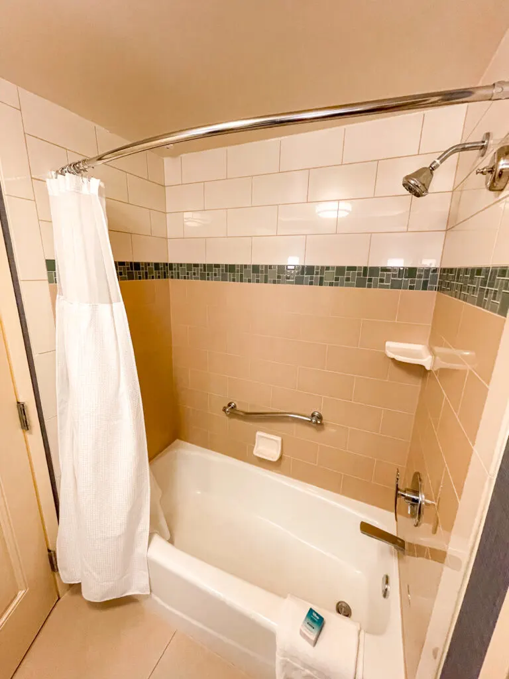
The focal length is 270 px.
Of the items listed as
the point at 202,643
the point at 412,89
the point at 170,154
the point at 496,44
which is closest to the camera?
the point at 496,44

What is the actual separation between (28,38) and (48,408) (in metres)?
1.18

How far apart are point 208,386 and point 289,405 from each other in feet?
1.77

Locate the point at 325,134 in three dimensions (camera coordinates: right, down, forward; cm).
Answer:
(31, -89, 117)

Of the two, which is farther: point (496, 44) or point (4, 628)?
point (4, 628)

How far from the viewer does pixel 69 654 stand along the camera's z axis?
111 centimetres

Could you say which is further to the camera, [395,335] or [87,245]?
[395,335]

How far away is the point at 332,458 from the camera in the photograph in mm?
1464

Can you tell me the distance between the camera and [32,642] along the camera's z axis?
115 centimetres

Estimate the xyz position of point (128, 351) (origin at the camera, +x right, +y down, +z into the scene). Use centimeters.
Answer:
(-47, 5, 102)

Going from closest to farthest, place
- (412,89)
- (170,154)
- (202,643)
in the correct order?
(412,89)
(202,643)
(170,154)

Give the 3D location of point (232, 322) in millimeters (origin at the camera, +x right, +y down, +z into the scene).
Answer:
(-127, -97, 1551)

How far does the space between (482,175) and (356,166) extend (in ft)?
1.87

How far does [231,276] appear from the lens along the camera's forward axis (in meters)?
1.49

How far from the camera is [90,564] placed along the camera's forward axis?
110 centimetres

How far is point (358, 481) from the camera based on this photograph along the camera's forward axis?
1.43 meters

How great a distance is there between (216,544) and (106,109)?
2.15 m

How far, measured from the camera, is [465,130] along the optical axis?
3.17 feet

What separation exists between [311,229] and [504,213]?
2.68 ft

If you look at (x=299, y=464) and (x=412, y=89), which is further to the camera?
(x=299, y=464)

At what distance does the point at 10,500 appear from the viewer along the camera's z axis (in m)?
1.02

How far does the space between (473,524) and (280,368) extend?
1061 millimetres

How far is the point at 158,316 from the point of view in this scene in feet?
5.28
